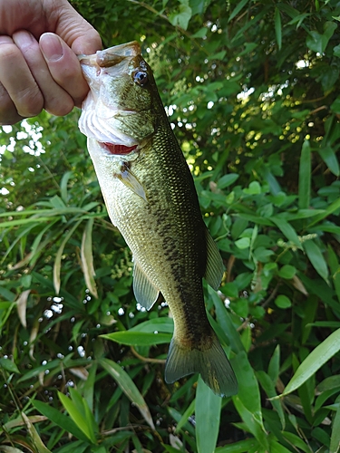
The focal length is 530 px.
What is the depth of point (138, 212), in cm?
52.3
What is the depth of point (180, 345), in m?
0.55
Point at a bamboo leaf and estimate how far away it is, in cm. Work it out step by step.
Location: (88, 257)
Edge pixels: (89, 218), (94, 296)
Size in pixels = sqrt((94 - 89)^2 + (296 - 218)^2) = 78 px
True size: about 11.0 cm
Distance = focal length * true size / size in pixels = 530 * 11.0 / 78 = 74.7 cm
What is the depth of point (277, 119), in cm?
77.4
